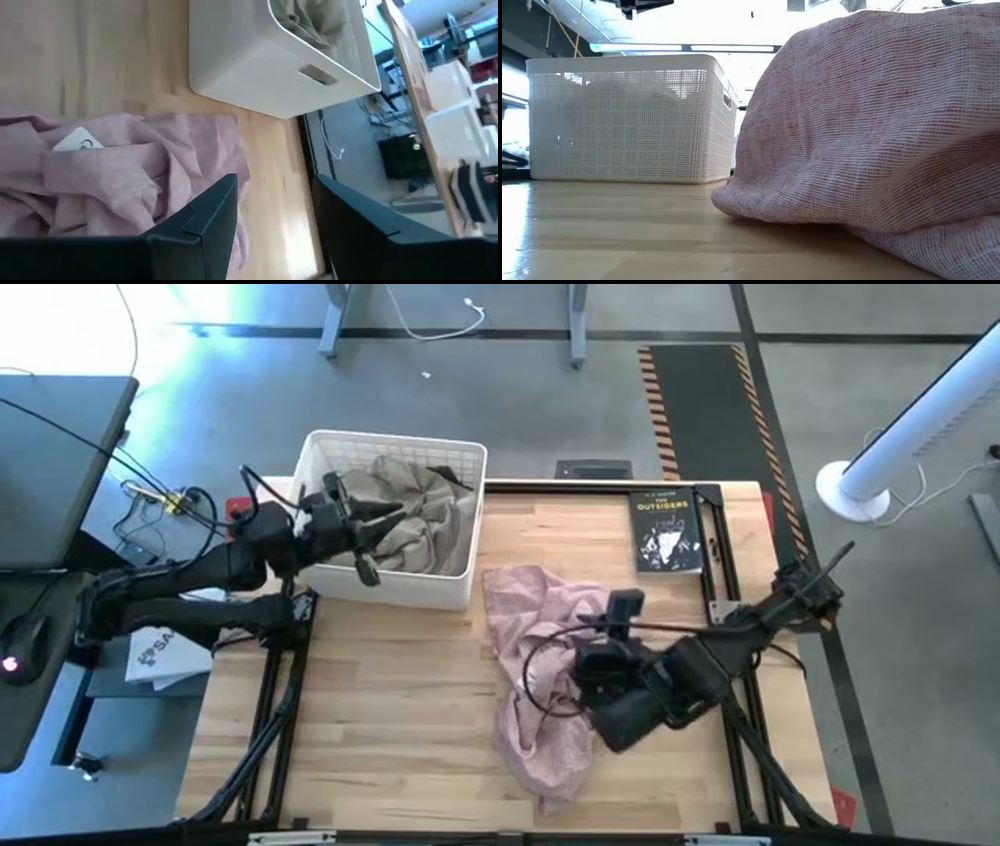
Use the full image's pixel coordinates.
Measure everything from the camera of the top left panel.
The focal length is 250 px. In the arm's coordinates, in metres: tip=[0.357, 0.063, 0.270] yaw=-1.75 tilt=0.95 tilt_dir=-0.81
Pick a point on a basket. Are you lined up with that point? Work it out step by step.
Basket: pixel (264, 54)
Going straight down, the gripper lands at: (141, 210)
Offset right in the picture ≈ 0.105 m
Offset up in the picture ≈ 0.199 m
Picture right, in the arm's axes = (cos(yaw), sin(yaw)) = (cos(-1.75), sin(-1.75)) = (-0.178, -0.984)
Picture up, in the arm's axes = (-sin(yaw), cos(yaw)) = (0.984, -0.178)
Move = offset right × picture right + offset up × picture up = 0.105 × (-0.178, -0.984) + 0.199 × (0.984, -0.178) = (0.177, -0.139) m
New position = tip + move = (0.357, 0.063) + (0.177, -0.139) = (0.534, -0.076) m
Length of the move = √(0.177² + (-0.139)²) = 0.225 m
Lined up (within 0.02 m)? 0.225 ≥ 0.02, so no
